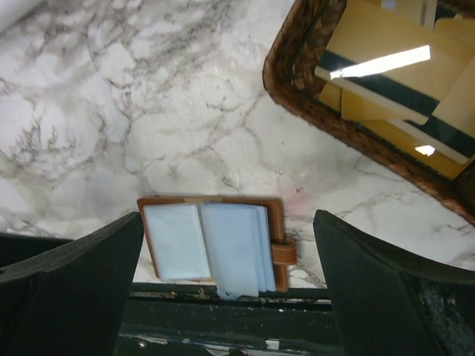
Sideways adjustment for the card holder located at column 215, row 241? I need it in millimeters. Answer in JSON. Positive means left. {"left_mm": 17}
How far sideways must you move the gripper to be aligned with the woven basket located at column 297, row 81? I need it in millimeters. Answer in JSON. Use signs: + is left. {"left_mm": -52}
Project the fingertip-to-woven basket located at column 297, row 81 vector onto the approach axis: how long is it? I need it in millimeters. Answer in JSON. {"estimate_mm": 121}
